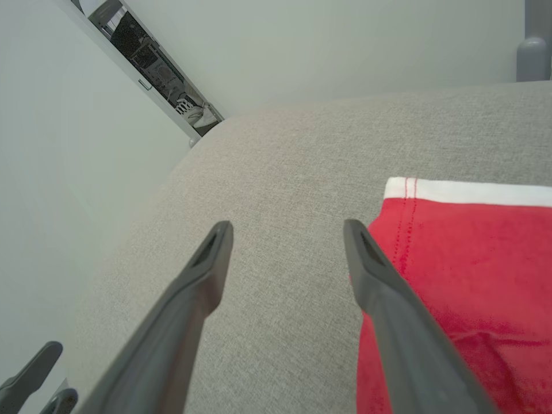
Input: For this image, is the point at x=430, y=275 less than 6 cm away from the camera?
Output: no
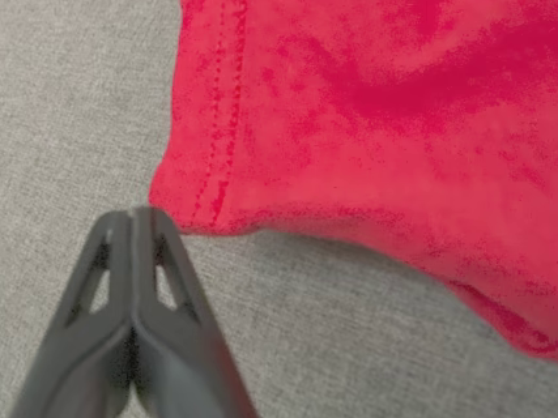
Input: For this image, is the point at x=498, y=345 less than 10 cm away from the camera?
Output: no
